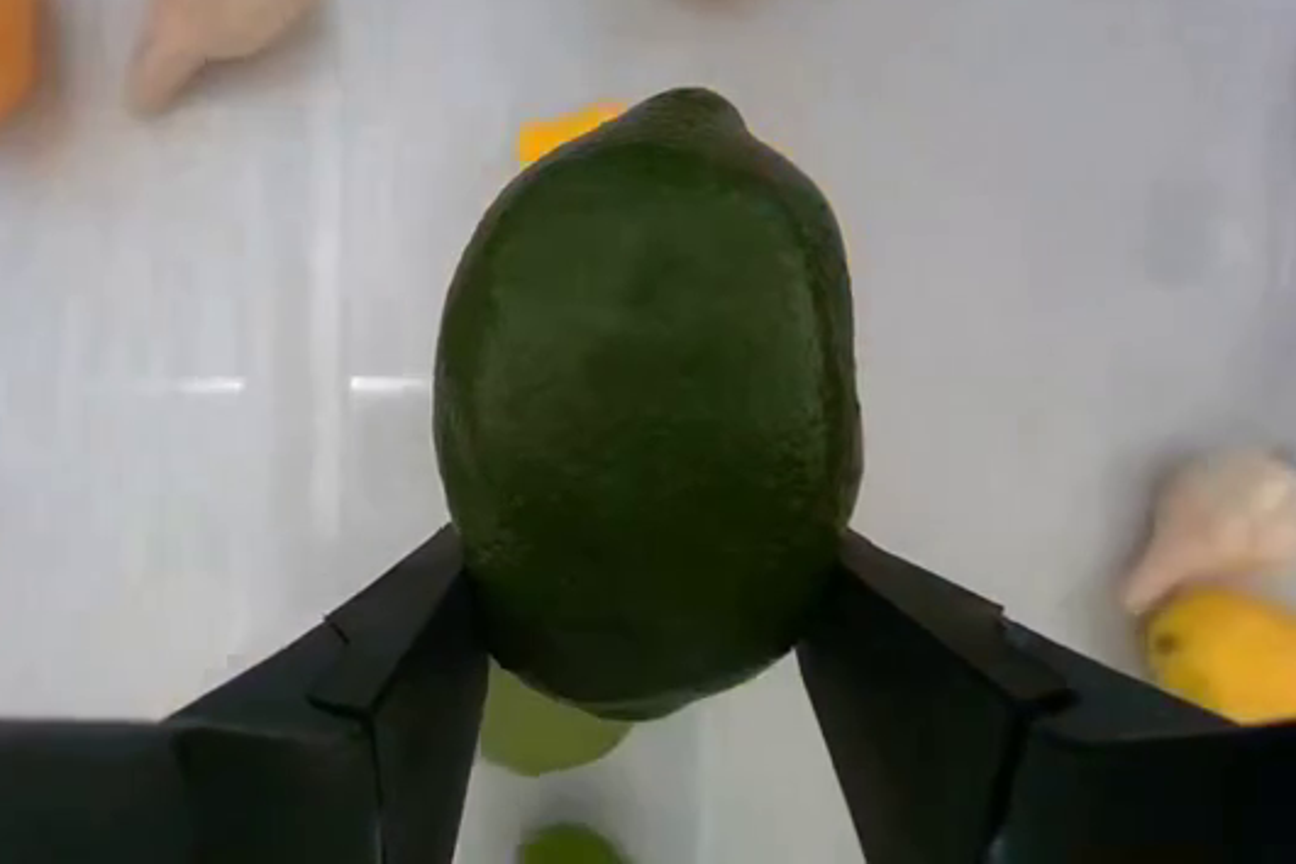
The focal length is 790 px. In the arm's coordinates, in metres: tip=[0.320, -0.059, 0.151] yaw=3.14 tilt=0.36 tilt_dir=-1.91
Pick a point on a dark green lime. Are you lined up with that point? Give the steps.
Dark green lime: at (648, 403)
Going straight down, the gripper lands at: (638, 569)
Gap right in the picture ≈ -0.005 m
Gap up in the picture ≈ 0.022 m
Picture right, in the arm's axes = (cos(yaw), sin(yaw)) = (cos(3.14), sin(3.14)) = (-1.000, 0.002)
Picture up, in the arm's axes = (-sin(yaw), cos(yaw)) = (-0.002, -1.000)
Move = gap right × picture right + gap up × picture up = -0.005 × (-1.000, 0.002) + 0.022 × (-0.002, -1.000) = (0.005, -0.022) m
Goal = tip + move = (0.320, -0.059) + (0.005, -0.022) = (0.325, -0.081) m
Distance to move = √(0.005² + (-0.022)²) = 0.023 m
Lined up (within 0.02 m)? 0.023 ≥ 0.02, so no
